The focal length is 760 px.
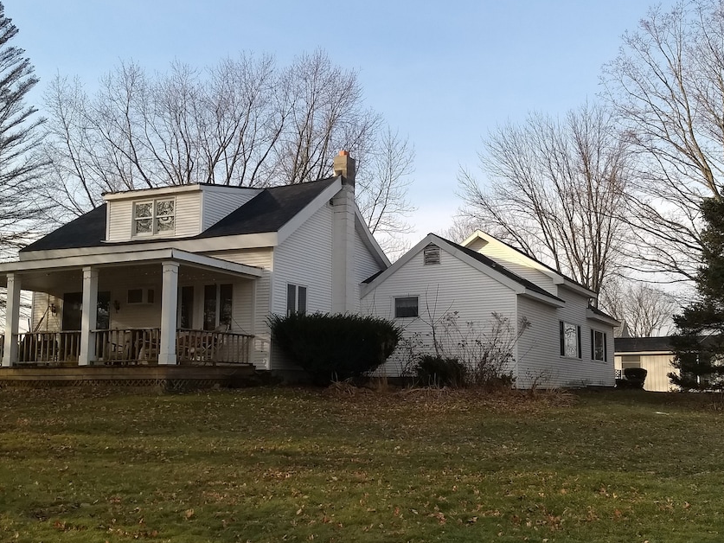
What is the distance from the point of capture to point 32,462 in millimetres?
9524

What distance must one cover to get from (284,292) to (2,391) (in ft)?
23.8

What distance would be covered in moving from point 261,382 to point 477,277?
7109 mm

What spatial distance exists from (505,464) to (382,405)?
6.53 meters

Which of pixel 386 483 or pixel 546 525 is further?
pixel 386 483

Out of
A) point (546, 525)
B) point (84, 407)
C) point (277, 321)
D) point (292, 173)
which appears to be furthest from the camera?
point (292, 173)

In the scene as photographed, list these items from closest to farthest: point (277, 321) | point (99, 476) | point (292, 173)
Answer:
point (99, 476) < point (277, 321) < point (292, 173)

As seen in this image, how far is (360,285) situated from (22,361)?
988 centimetres

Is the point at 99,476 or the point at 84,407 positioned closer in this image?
the point at 99,476

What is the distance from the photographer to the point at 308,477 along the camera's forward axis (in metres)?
9.00

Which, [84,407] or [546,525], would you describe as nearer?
[546,525]

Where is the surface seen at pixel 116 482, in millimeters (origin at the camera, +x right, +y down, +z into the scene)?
(-2810, 2412, 8592)

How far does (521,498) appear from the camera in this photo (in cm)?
832

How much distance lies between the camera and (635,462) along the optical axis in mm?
10632

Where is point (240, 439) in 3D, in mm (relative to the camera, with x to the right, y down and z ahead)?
(-1834, 2551, 11369)

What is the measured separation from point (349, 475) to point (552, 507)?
2.52 m

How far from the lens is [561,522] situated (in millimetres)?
7376

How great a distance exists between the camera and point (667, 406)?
20.0 meters

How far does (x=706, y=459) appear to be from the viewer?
1106cm

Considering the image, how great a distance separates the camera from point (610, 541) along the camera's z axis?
22.2 feet

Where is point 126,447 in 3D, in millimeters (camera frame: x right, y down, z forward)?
(-3307, 2478, 10577)

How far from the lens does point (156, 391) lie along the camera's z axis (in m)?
16.5

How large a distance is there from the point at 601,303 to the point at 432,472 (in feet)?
140
